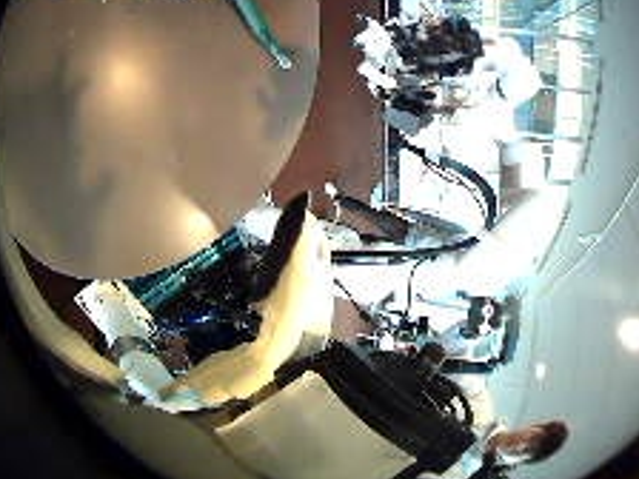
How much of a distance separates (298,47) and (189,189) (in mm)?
426

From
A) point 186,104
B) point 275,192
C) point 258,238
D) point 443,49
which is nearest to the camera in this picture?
point 443,49

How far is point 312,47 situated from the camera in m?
0.435

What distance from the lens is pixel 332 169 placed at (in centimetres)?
210.7

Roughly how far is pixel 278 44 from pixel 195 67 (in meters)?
0.205

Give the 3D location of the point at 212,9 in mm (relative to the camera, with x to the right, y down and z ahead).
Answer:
(-237, -369, 231)

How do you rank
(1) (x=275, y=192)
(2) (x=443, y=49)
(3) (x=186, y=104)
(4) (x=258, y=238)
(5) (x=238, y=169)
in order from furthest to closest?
1. (1) (x=275, y=192)
2. (4) (x=258, y=238)
3. (5) (x=238, y=169)
4. (3) (x=186, y=104)
5. (2) (x=443, y=49)

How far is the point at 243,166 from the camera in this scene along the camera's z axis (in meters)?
0.458

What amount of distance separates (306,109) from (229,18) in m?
0.315

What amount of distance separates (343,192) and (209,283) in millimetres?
2046

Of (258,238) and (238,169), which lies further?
(258,238)

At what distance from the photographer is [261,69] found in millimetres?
373

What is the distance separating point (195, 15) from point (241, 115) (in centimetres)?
21.9

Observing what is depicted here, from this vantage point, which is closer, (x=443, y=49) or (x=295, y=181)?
(x=443, y=49)

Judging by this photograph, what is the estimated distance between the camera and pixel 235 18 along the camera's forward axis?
0.268 m

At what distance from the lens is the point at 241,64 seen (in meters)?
0.336

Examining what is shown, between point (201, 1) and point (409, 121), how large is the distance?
43.5 centimetres

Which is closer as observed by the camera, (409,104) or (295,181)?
(409,104)

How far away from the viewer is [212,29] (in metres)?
0.257

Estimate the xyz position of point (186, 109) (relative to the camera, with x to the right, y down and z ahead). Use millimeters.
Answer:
(-248, -193, 312)

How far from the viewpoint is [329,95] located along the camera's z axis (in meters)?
1.667

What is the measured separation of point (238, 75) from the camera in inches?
13.60

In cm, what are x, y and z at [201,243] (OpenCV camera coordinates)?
(-24.1, 2.6, 44.5)
